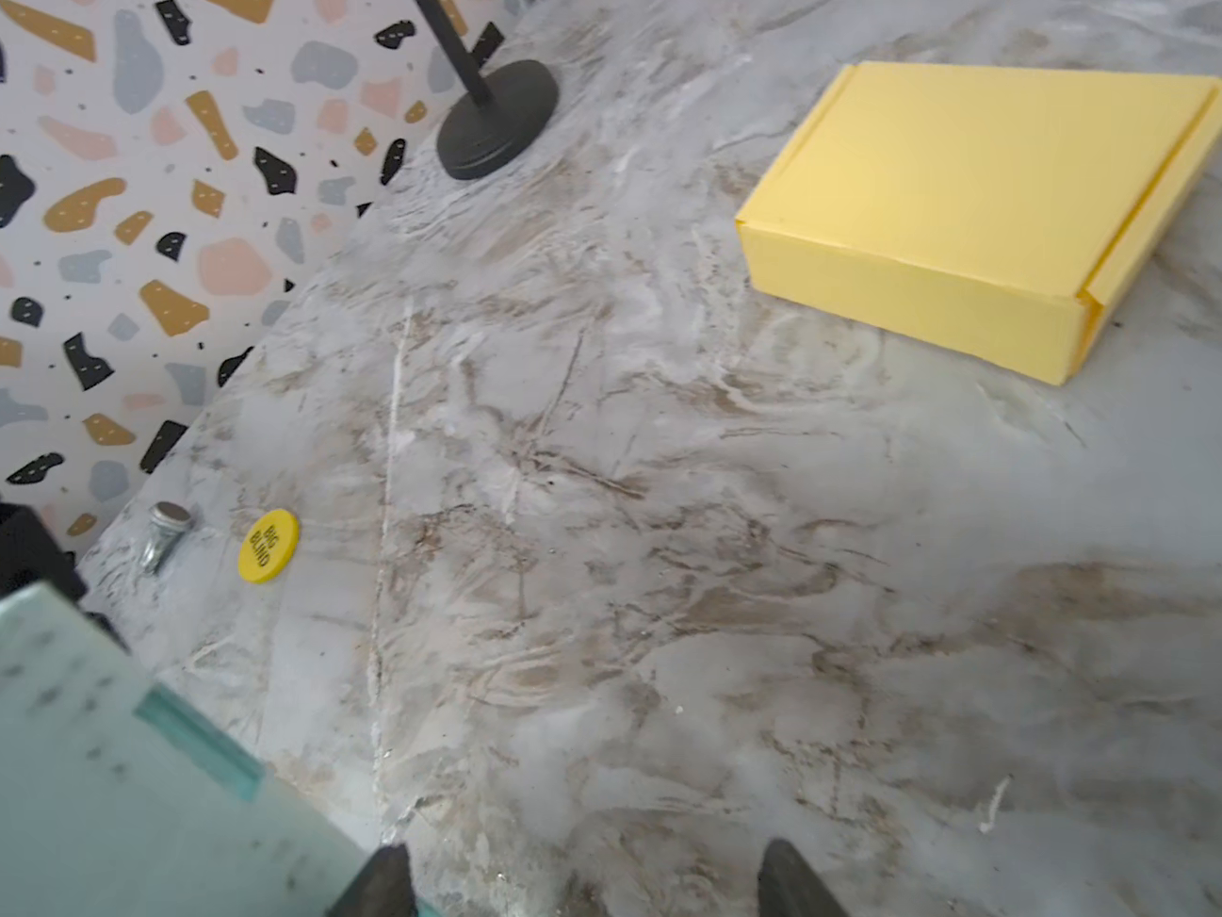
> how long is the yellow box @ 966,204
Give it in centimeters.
That's around 15.7 centimeters.
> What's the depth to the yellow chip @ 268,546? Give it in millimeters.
Its depth is about 431 millimeters.
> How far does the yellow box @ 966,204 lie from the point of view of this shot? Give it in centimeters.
The camera is 25.4 centimeters from the yellow box @ 966,204.
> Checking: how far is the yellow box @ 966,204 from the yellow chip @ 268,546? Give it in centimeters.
About 42.9 centimeters.
